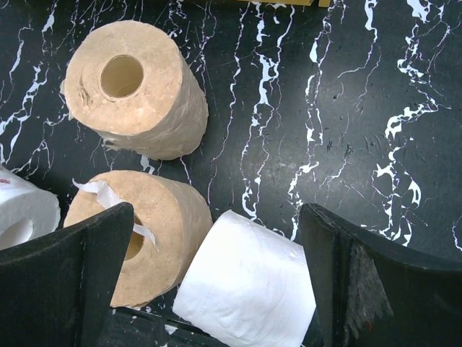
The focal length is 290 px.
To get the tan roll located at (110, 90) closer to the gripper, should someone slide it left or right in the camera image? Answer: right
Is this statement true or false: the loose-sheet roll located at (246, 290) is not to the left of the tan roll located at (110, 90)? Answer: true
